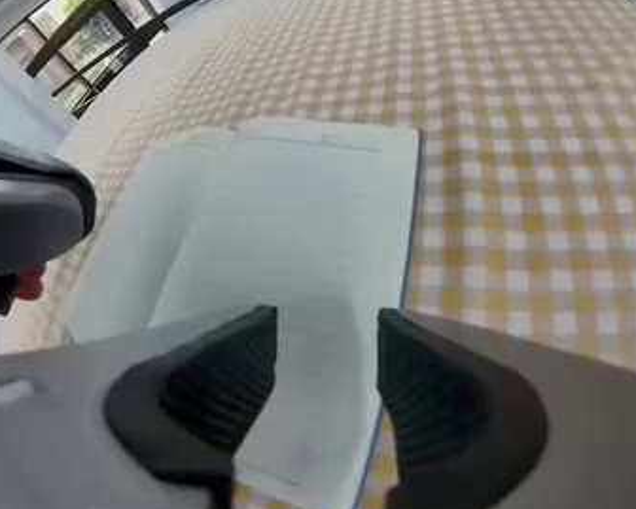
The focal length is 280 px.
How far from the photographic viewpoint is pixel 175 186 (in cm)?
23.9

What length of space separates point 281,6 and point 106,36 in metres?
6.793

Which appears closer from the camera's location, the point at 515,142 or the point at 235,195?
the point at 515,142

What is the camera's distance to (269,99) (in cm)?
23.2

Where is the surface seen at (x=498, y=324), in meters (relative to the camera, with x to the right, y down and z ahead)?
(0.080, 0.035, 0.119)

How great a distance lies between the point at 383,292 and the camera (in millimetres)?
144

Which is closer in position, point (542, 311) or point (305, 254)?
point (542, 311)

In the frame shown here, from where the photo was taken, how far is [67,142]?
485mm

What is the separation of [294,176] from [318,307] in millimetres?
89

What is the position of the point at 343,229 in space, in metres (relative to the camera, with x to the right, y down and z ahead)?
(0.015, -0.014, 0.162)

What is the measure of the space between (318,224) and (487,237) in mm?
93

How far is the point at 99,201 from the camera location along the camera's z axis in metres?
0.295

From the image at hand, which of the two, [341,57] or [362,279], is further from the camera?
[341,57]

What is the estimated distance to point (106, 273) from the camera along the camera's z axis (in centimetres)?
23.8

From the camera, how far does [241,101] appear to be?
0.250 m

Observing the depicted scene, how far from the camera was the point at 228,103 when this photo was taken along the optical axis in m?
0.259

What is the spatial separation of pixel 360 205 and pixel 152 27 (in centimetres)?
127.7

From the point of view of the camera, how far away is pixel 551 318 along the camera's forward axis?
0.360 feet

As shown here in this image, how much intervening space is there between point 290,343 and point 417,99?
0.175 meters

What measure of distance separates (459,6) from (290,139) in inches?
8.50

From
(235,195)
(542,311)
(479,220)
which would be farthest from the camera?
(235,195)

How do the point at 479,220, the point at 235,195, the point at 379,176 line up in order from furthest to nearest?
the point at 235,195 → the point at 379,176 → the point at 479,220

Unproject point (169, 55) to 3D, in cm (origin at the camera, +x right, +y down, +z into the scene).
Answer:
(-29.7, -36.3, 42.0)
